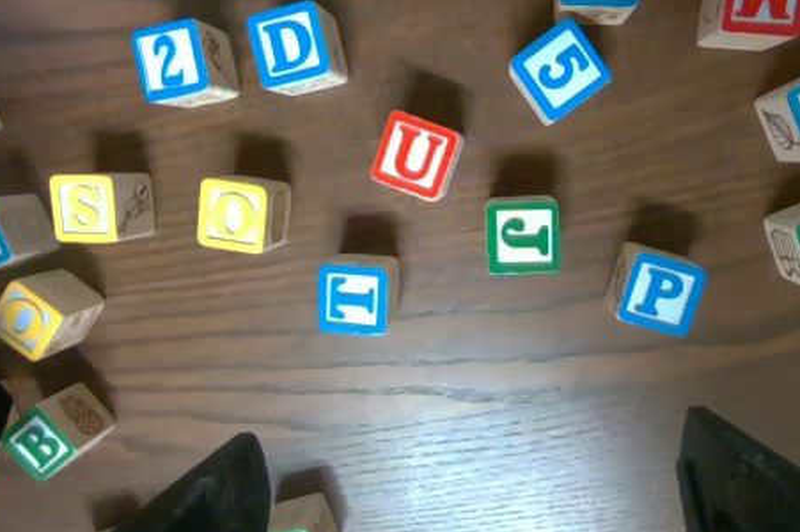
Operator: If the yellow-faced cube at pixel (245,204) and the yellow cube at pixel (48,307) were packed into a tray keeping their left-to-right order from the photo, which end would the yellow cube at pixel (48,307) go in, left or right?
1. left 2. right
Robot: 1
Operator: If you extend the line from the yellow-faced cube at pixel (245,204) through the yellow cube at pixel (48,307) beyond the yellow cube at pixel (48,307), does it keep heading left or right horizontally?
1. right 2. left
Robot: 2
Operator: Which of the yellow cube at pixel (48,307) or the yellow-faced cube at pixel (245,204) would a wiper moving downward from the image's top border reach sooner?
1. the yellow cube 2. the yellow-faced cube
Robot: 2
